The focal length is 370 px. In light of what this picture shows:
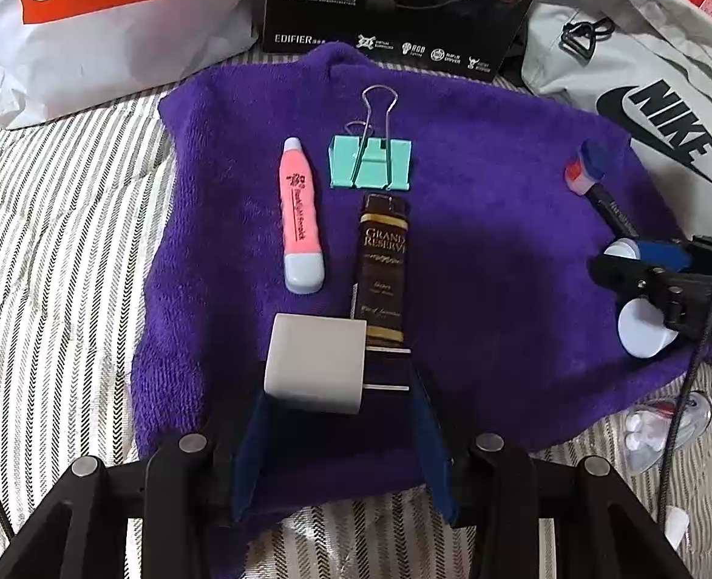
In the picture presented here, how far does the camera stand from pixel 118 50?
5.93 inches

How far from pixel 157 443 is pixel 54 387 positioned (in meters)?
0.083

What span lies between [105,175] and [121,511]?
0.183 meters

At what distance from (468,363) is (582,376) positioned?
71mm

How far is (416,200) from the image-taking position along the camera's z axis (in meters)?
0.194

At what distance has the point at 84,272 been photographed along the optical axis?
145 millimetres

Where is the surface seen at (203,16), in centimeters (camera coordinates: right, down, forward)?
(-9.5, -17.2, 17.4)

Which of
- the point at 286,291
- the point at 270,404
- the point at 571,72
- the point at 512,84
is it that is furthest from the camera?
the point at 512,84

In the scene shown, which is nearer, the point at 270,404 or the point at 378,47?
the point at 270,404

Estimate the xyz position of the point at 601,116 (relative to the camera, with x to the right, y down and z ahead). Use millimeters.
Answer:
(214, -146, 246)

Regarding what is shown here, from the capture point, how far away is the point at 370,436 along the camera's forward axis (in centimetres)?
13.6

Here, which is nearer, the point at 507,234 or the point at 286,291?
the point at 286,291

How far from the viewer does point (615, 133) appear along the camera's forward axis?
0.242m

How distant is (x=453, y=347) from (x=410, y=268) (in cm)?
4.2

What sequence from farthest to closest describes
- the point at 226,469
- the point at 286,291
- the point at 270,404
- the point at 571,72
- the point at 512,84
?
1. the point at 512,84
2. the point at 571,72
3. the point at 286,291
4. the point at 270,404
5. the point at 226,469

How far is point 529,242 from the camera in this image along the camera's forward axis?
20.0cm

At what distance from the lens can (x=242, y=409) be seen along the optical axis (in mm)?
90

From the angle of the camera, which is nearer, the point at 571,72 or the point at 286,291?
the point at 286,291

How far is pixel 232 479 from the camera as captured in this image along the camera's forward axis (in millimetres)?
68

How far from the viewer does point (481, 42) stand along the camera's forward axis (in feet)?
0.832

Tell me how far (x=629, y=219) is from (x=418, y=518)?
268mm

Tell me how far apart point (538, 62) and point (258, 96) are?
26.4cm

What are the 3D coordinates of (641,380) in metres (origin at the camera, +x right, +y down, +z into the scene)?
(0.136, 0.044, 0.135)
